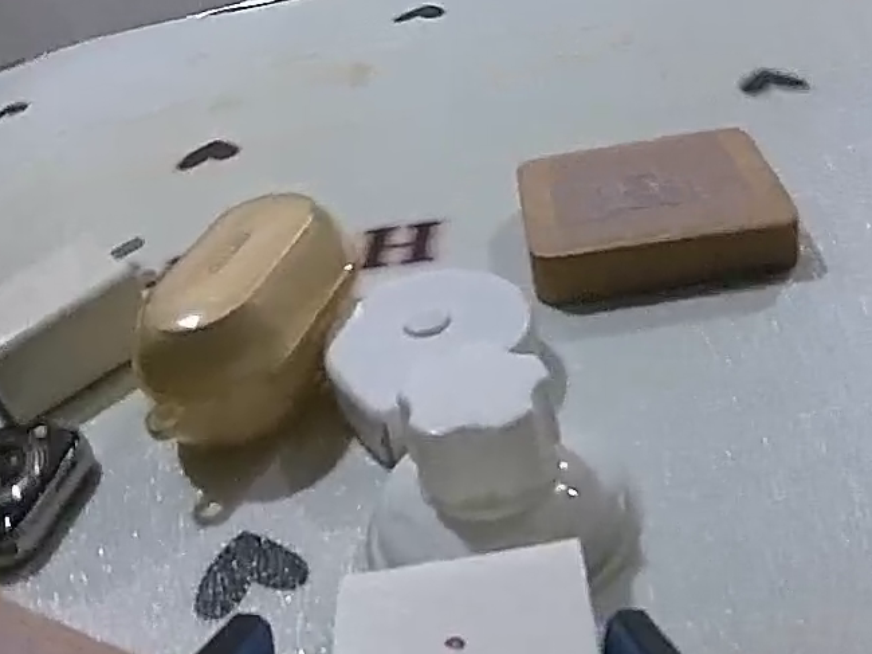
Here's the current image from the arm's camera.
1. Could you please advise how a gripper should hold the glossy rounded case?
Gently, by its opposite sides
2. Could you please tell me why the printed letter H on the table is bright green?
The letter H is actually a dark reddish colour, not bright green.
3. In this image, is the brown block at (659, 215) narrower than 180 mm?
yes
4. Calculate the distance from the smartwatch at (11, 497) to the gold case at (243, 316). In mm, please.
73 mm
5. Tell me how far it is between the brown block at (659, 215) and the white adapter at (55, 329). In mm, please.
169 mm
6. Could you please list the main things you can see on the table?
Brown block, yellowish case, white objects, dark shiny object
